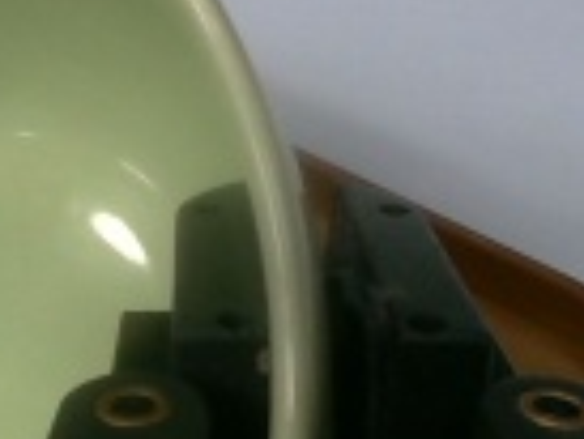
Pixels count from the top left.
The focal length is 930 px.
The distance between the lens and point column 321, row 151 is 0.219 m.
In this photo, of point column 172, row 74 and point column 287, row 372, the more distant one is point column 172, row 74.
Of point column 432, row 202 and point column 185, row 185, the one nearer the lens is point column 185, row 185.
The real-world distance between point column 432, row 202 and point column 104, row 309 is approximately 0.080 m.
